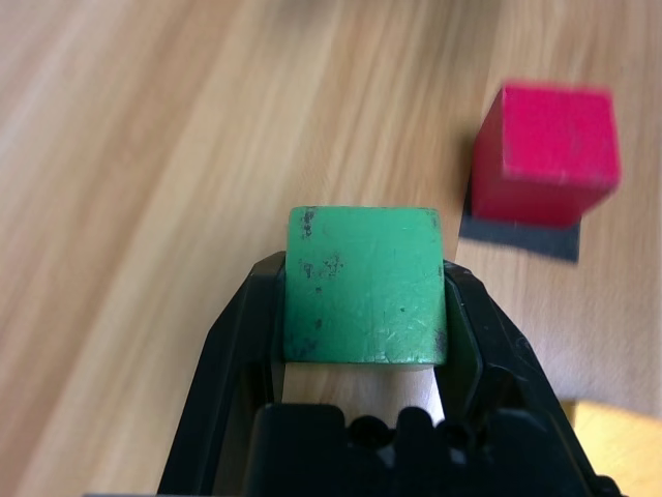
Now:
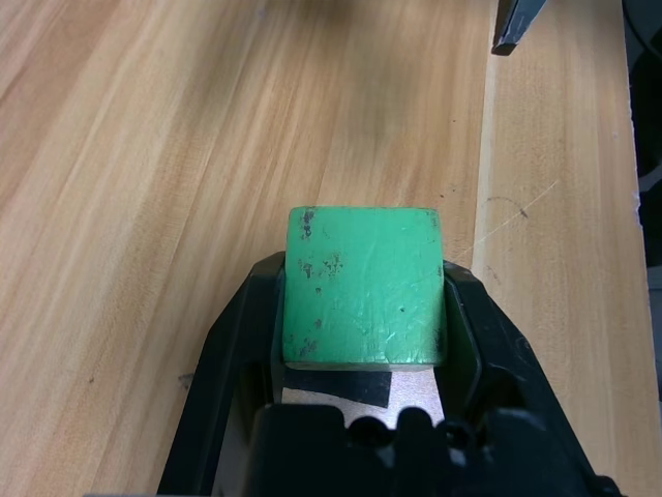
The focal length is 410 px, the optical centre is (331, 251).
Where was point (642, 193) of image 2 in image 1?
out of view
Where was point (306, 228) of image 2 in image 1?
moved
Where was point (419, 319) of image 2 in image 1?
moved
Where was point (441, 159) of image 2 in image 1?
[615, 28]
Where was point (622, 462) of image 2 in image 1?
out of view
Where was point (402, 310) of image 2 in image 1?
moved
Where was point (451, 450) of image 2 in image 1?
on the gripper
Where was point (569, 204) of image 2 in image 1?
out of view
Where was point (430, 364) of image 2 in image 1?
on the gripper
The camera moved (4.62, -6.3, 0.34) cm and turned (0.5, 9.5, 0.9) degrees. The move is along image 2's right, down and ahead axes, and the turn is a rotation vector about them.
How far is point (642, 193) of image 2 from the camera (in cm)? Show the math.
In image 1: out of view, so can't triangulate
Depth by eye: about 23.1 cm
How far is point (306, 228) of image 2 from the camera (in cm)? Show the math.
In image 1: it moved, so can't triangulate
Depth by eye: about 11.4 cm
